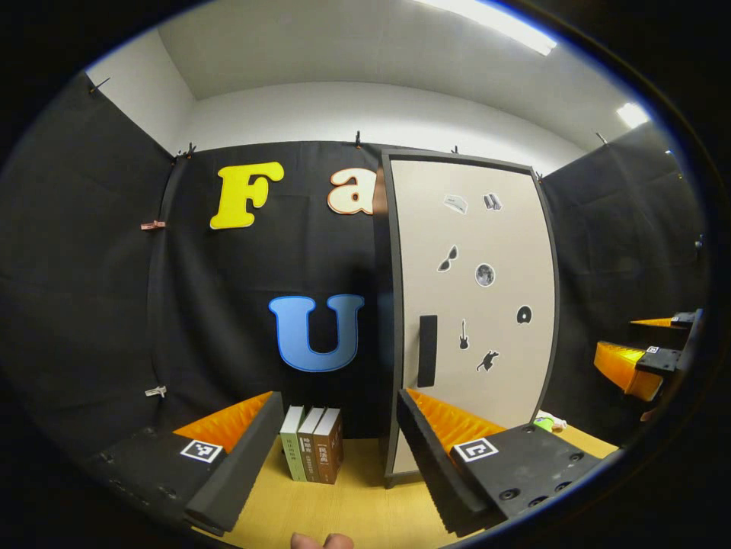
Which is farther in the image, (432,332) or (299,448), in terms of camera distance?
(299,448)

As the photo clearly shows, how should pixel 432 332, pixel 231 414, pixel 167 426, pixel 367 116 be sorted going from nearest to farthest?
pixel 231 414 < pixel 432 332 < pixel 167 426 < pixel 367 116

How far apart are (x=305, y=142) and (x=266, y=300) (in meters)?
0.776

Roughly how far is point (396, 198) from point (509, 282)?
0.942 ft

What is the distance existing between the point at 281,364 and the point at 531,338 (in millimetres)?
778

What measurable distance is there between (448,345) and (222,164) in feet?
3.590

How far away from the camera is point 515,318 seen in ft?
1.352

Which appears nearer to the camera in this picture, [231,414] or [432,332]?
[231,414]

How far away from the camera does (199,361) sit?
68.7cm

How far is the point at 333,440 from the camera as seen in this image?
19.16 inches

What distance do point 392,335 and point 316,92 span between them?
139.2 centimetres

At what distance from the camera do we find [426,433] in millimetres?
91

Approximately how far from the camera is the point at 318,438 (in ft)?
1.429

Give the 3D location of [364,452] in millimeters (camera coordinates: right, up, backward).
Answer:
(20, -718, -647)

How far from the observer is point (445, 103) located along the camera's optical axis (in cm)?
106.1

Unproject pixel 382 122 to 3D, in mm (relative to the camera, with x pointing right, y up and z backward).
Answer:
(109, 850, -983)

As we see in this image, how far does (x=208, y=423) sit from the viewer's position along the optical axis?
8.4 cm

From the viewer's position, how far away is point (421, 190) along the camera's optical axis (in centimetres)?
43.6

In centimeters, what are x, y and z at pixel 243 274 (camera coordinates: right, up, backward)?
(-43.1, -0.1, -78.4)

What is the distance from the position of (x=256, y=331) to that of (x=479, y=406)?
0.735 m

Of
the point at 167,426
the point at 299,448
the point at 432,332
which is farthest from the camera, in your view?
the point at 167,426

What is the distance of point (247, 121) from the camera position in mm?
873

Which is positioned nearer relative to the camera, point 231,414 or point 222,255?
point 231,414
